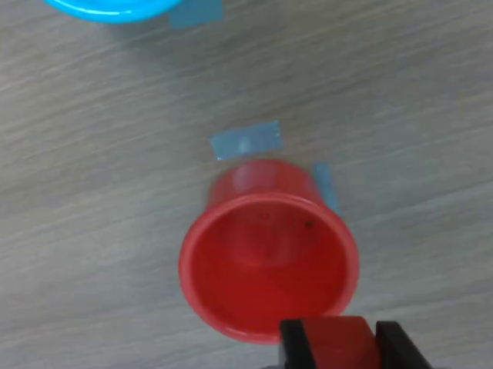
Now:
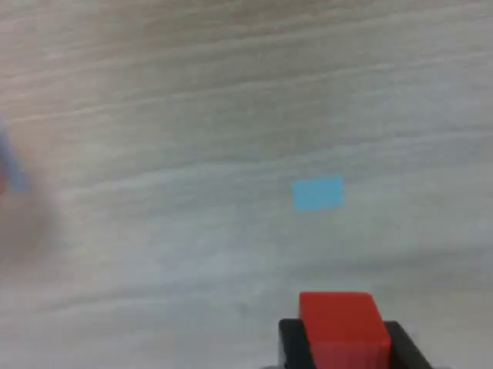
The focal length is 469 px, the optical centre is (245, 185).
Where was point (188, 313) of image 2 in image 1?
[454, 313]
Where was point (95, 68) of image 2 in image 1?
[412, 119]
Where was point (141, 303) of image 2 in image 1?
[414, 307]
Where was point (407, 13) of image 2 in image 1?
out of view
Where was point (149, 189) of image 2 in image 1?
[438, 209]
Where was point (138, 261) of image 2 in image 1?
[418, 271]
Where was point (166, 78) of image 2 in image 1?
[468, 119]
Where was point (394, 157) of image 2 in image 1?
out of view
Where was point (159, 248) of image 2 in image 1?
[437, 259]
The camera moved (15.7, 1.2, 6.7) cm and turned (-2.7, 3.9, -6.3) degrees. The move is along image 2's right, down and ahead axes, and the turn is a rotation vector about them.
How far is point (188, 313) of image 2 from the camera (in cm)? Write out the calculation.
Same point in image 1: (454, 313)
Lens distortion: small
With the camera's turn undone = (454, 313) rotated by (2.7, -3.9, 6.3) degrees = (401, 306)
Parallax in x = 401 - 188 = 213 px
Pixels from centre = 401 - 245 = 156 px
Depth = (focal length * move right - pixels from centre * move ahead) / parallax = (469 * 15.7 - 156 * 6.7) / 213 = (7363.3 - 1045.2) / 213 = 6318.1 / 213 = 29.7 cm
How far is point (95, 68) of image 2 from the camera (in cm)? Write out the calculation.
Same point in image 1: (412, 119)
Lens distortion: small
With the camera's turn undone = (412, 119) rotated by (2.7, -3.9, 6.3) degrees = (385, 115)
Parallax in x = 385 - 95 = 290 px
Pixels from centre = 385 - 245 = 140 px
Depth = (focal length * move right - pixels from centre * move ahead) / parallax = (469 * 15.7 - 140 * 6.7) / 290 = (7363.3 - 938) / 290 = 6425.3 / 290 = 22.2 cm
